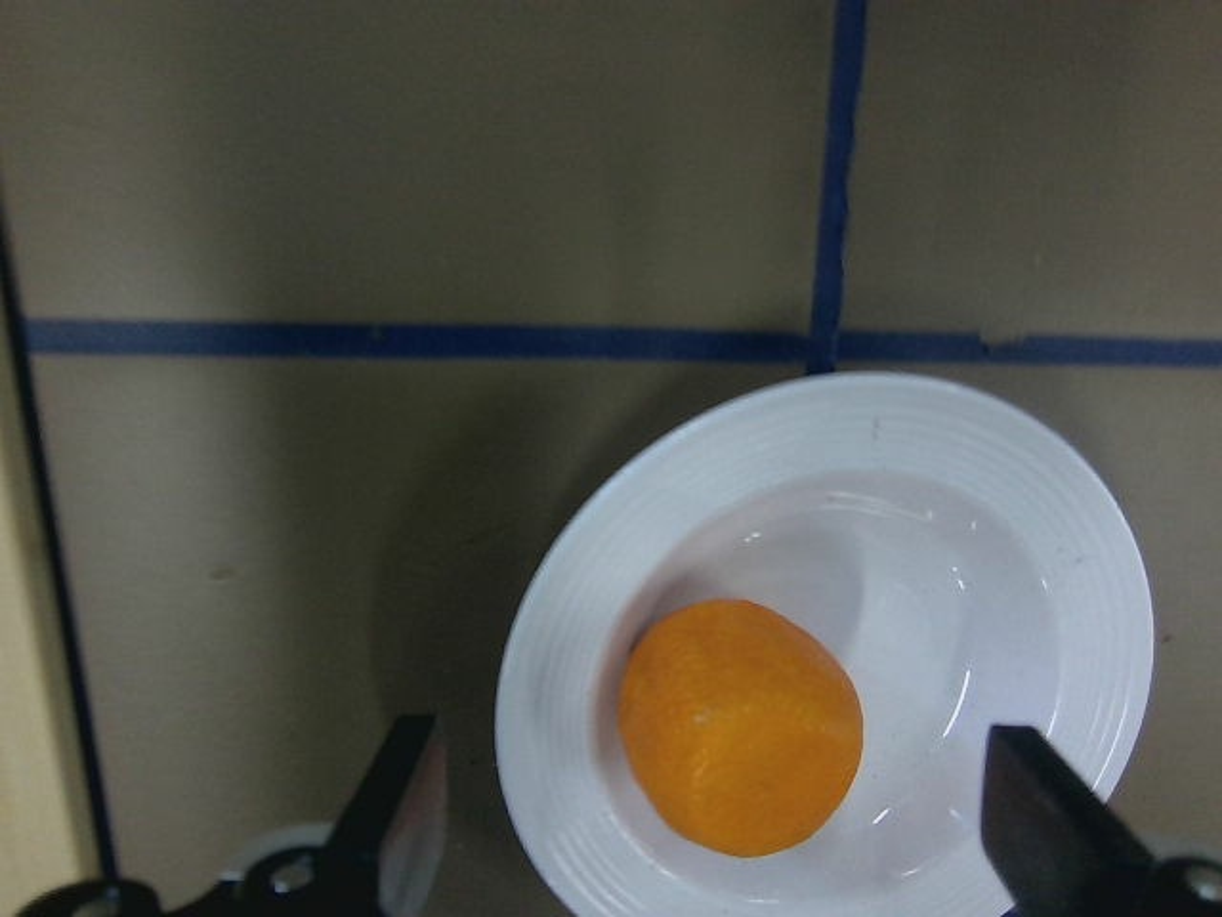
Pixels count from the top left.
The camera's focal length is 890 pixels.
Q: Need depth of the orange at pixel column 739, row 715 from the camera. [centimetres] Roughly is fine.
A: 24 cm from the camera.
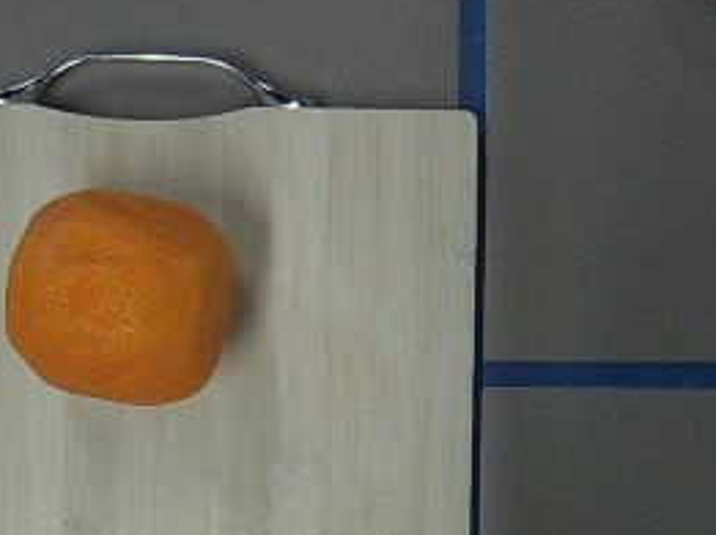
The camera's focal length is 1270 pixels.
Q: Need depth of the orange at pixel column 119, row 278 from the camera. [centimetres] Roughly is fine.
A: 40 cm from the camera.
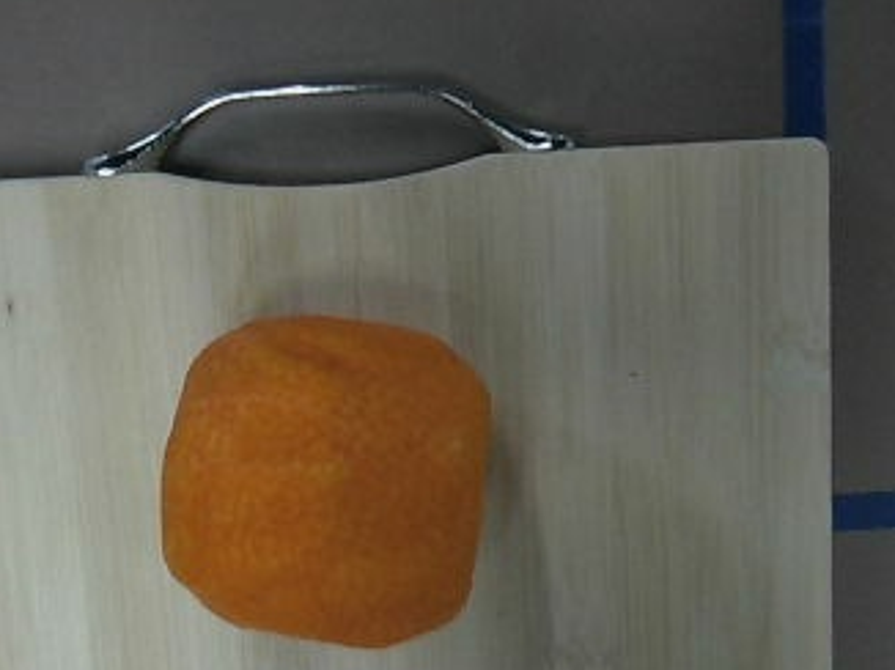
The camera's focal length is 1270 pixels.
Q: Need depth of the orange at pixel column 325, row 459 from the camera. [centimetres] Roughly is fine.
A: 25 cm from the camera.
